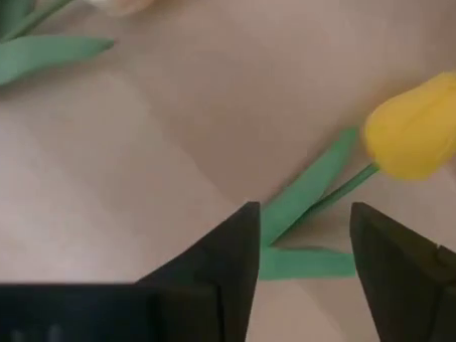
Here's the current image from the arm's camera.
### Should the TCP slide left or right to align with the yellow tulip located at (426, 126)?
right

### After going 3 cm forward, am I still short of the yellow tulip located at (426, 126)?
no

